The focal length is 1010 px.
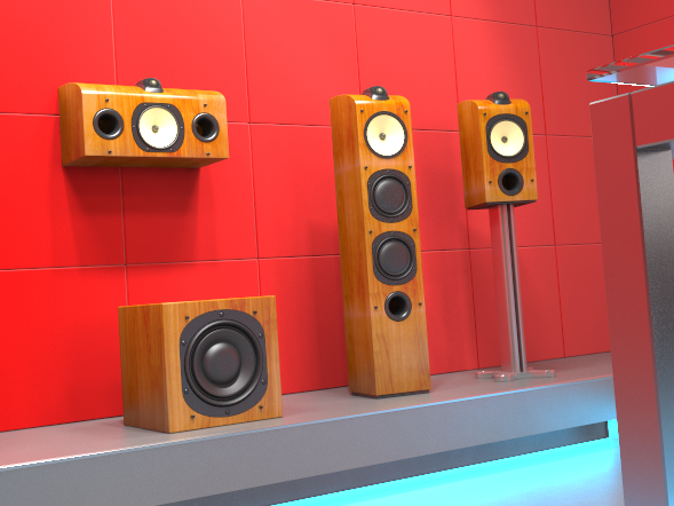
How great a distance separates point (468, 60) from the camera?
432cm

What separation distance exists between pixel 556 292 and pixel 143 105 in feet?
6.95

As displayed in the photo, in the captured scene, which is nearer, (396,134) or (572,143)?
(396,134)

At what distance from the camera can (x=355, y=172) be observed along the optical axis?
11.2 feet

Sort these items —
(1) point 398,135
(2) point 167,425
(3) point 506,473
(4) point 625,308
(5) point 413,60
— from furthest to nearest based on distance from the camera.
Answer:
(5) point 413,60, (1) point 398,135, (3) point 506,473, (2) point 167,425, (4) point 625,308

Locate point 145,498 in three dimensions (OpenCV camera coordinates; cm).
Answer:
(-48, 62, 260)

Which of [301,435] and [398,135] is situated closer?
[301,435]

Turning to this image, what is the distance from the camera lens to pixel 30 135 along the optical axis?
330 cm

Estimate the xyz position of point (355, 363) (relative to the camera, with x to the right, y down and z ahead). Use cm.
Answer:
(6, 38, 348)

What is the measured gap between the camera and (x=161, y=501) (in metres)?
2.62

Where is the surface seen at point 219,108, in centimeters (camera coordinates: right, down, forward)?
(-40, -49, 341)

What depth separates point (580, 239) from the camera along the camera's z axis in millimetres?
4605

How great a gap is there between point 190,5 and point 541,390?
183cm

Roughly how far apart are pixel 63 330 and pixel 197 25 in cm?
118

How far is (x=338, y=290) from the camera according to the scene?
3.89 meters

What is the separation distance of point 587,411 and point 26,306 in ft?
6.18

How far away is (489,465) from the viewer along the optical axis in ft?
11.1

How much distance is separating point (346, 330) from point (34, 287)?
3.41ft

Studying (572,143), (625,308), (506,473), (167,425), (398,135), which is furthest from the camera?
(572,143)

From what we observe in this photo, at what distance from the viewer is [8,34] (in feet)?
10.8

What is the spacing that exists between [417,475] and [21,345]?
4.35 feet

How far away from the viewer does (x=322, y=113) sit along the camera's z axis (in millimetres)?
3904

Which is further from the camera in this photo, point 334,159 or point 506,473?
point 334,159
